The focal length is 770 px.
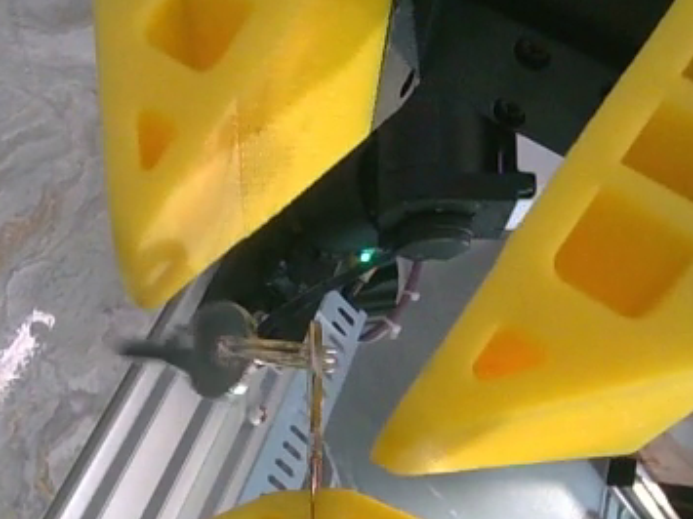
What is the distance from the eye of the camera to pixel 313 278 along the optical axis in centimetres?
46.5

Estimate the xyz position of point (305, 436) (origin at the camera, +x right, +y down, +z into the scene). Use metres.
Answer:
(-0.025, 0.105, 0.457)

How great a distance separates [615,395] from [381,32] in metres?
0.066

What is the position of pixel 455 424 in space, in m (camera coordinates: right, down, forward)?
(0.010, 0.016, 0.074)

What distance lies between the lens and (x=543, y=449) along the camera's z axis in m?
0.083

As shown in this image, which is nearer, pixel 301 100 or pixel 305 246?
pixel 301 100

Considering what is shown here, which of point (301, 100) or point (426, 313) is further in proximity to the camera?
point (426, 313)

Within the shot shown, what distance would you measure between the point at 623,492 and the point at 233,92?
2.347 ft

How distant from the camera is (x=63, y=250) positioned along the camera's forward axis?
352mm

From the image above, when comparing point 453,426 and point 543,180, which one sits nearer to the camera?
point 453,426

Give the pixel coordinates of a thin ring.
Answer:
(317,399)

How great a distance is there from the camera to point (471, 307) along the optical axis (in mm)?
76

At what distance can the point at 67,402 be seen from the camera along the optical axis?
1.123 feet

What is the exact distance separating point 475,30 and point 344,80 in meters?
0.035

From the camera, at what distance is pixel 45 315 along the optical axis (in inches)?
13.39

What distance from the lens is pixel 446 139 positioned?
0.377m

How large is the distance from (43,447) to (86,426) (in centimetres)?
2.3

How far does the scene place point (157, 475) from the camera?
1.224 ft
